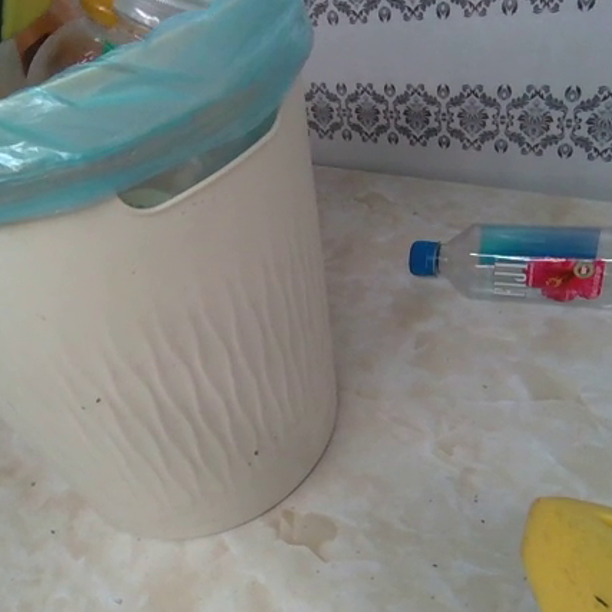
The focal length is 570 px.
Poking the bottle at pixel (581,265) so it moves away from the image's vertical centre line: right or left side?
left
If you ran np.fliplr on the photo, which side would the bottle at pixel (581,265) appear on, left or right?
left
